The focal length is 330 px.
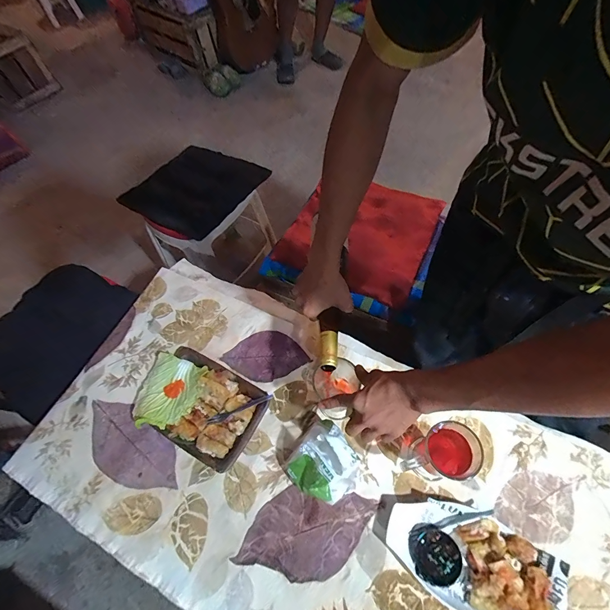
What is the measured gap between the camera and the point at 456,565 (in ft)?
1.597

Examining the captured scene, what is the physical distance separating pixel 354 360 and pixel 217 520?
0.367 m

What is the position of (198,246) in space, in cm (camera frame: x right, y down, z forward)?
(-31.8, -17.5, 99.1)

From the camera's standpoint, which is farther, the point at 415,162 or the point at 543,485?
the point at 415,162

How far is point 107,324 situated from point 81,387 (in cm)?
24.1

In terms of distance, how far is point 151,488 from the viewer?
0.576m

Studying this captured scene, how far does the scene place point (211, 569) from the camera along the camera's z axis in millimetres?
513

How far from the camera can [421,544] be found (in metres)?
0.502

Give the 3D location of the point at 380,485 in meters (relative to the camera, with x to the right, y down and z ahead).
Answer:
(0.128, 0.305, 0.559)

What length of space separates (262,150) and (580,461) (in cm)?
202.5

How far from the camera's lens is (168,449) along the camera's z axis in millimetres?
608

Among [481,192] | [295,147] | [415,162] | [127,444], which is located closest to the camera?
[481,192]

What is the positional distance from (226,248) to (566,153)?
136.3 cm

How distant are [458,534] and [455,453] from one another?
0.125m

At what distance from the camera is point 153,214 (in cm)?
101.0

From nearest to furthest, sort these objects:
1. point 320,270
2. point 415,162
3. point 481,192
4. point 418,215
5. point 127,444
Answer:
1. point 481,192
2. point 320,270
3. point 127,444
4. point 418,215
5. point 415,162

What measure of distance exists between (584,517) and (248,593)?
532 millimetres

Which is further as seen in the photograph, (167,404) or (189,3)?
(189,3)

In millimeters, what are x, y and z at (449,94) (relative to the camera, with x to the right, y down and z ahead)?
(665, -973, 1530)

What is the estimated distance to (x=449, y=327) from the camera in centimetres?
57.3

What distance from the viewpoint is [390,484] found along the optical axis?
0.560 metres

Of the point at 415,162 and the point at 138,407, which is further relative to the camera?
the point at 415,162

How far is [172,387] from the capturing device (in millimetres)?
647
